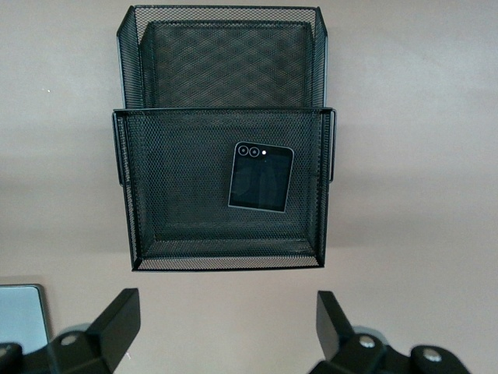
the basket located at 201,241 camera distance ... 47.3 cm
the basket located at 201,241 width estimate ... 25.1 cm
